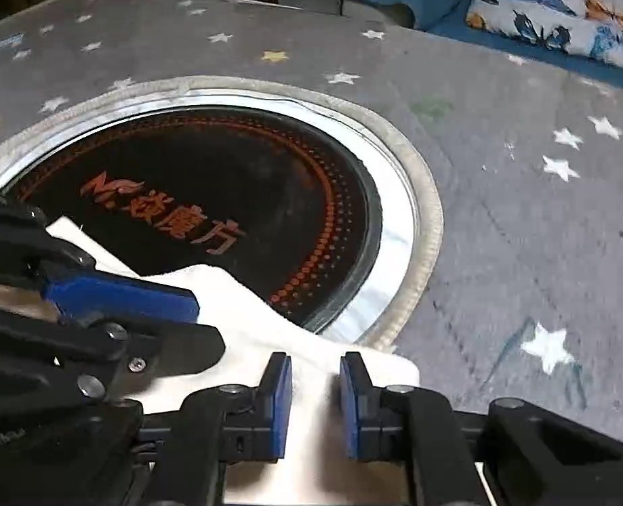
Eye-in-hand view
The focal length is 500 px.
Depth estimate for the cloth at 247,313, please.
=> about 19.6 cm
Distance of pixel 478,22 relative to the cloth at 247,313?
=> about 151.1 cm
Pixel 459,9 vs pixel 158,61, which is nearer the lens?
=> pixel 158,61
Which is the more distant of pixel 24,272 and pixel 478,22?
=> pixel 478,22
Now determine: pixel 499,392 or pixel 354,484, which is farther from the camera?
=> pixel 499,392
Can you tell how far pixel 53,240 is from the camera?
=> about 15.1 cm
Estimate the distance that separates pixel 459,9 and pixel 24,272.
=> about 168.0 cm
How far does pixel 499,392 sit from pixel 53,240?
=> about 16.7 cm
